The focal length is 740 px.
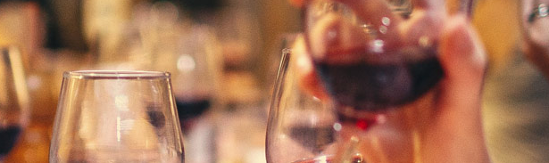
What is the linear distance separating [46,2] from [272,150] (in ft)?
18.9

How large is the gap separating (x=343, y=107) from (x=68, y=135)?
9.4 inches

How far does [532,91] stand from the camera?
175 centimetres

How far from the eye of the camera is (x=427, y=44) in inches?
21.7

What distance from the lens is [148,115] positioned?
0.63 meters

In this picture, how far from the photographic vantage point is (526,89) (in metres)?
1.76

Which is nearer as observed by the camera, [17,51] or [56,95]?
[17,51]

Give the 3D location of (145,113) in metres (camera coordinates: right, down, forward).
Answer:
(-0.11, 0.03, 0.63)

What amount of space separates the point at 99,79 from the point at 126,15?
3210 millimetres

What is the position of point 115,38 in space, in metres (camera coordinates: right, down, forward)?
(-0.54, -0.15, 2.48)

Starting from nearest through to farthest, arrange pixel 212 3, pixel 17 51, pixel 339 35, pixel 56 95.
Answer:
pixel 339 35 → pixel 17 51 → pixel 56 95 → pixel 212 3

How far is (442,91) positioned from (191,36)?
78 centimetres

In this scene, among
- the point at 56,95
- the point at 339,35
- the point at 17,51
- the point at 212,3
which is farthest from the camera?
the point at 212,3

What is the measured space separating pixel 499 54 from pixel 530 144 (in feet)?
1.30

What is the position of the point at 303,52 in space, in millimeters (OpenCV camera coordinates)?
(23, -24, 610)

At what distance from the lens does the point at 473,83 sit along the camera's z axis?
0.62m

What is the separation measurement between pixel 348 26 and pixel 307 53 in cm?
5

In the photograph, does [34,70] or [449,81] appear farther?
[34,70]

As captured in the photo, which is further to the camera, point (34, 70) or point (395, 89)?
point (34, 70)

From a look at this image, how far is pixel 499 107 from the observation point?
1784 mm

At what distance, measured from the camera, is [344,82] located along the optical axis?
548mm

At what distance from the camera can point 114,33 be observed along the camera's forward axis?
2922mm

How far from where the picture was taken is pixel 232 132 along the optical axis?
175 cm
